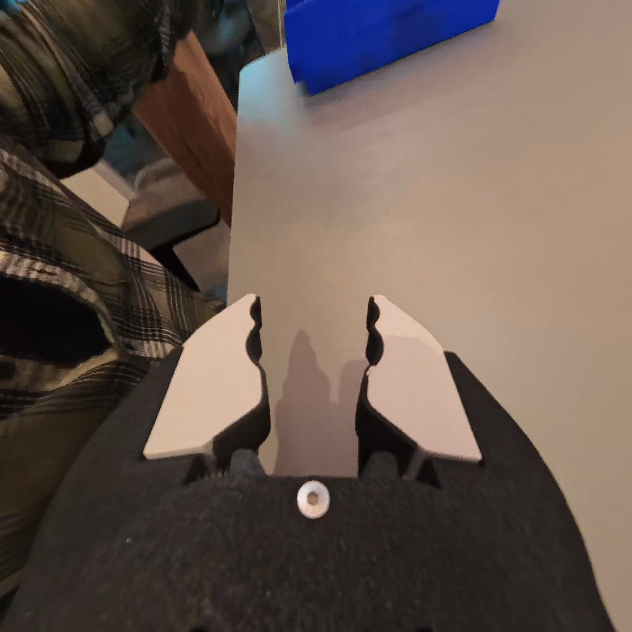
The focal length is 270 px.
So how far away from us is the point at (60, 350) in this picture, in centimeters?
I'd say 21.3 centimeters.

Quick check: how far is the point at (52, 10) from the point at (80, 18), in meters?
Best guess: 0.025 meters.

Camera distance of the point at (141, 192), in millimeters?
Its depth is about 2086 millimeters.

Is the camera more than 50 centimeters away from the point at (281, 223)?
No.

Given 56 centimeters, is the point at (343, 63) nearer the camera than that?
Yes.

